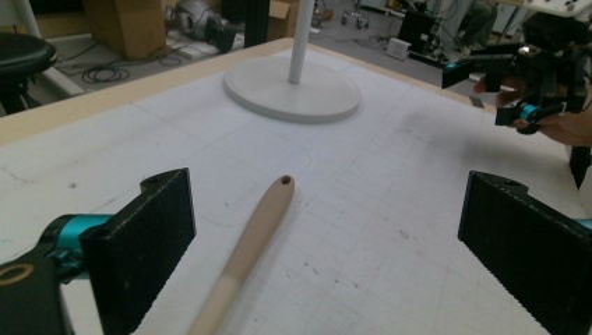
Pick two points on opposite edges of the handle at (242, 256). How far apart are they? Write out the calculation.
True span ≈ 1.8 cm
Opposite edges: (232, 251), (256, 264)
Span in pixels = √((256 - 232)² + (264 - 251)²) = 27 px
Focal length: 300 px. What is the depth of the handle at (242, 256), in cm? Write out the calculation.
Depth = focal length × true span / span in pixels = 300 × 1.8 / 27 = 20.0 cm
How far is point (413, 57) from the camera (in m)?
3.205
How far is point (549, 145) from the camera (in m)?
0.455
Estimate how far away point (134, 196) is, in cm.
24.7
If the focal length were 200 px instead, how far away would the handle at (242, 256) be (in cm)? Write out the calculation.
Depth = focal length × true span / span in pixels = 200 × 1.8 / 27 = 13.3 cm
